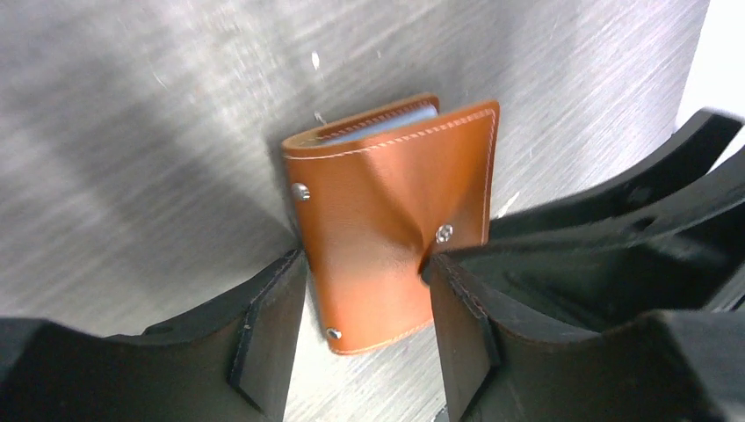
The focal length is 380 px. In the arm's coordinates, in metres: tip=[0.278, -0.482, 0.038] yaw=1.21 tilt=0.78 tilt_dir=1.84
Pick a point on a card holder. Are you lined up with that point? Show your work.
Card holder: pixel (392, 188)
Spot straight below the gripper: (364, 258)
Offset right in the image ≈ 0.004 m
Offset up in the image ≈ 0.031 m
Image right, in the arm's axes = (cos(yaw), sin(yaw)) = (cos(1.21), sin(1.21)) = (0.353, 0.936)
Image up, in the arm's axes = (-sin(yaw), cos(yaw)) = (-0.936, 0.353)
Move = offset right · image right + offset up · image up = 0.004 · (0.353, 0.936) + 0.031 · (-0.936, 0.353) = (-0.028, 0.015) m
Target = tip + move = (0.278, -0.482) + (-0.028, 0.015) = (0.250, -0.467) m
Length of the move = √((-0.028)² + 0.015²) = 0.032 m
Lined up (within 0.02 m)? 0.032 ≥ 0.02, so no
